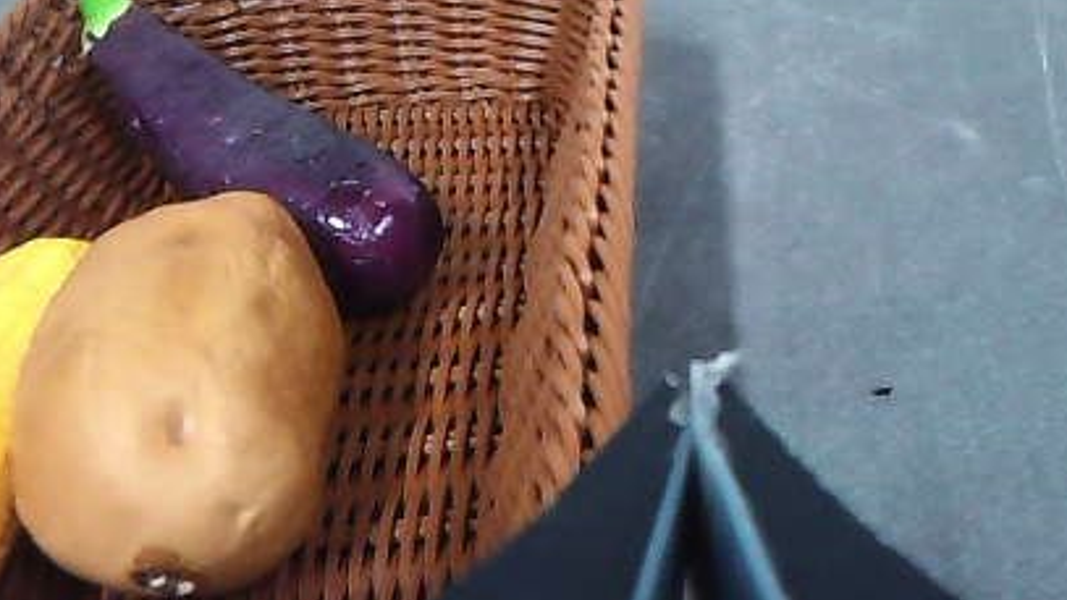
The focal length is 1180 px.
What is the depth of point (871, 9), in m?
0.460
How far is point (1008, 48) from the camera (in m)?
0.426
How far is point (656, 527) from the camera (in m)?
0.094
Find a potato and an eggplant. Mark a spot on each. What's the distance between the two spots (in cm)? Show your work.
Potato: pixel (182, 394), depth ≈ 22.0 cm
Eggplant: pixel (255, 150), depth ≈ 30.6 cm
Offset in the image plane ≈ 5.1 cm
Depth offset = 30.6 − 22.0 = 8.6 cm
Total distance = √(offset in the image plane² + depth offset²) = √(5.1² + 8.6²) = 10.0 cm
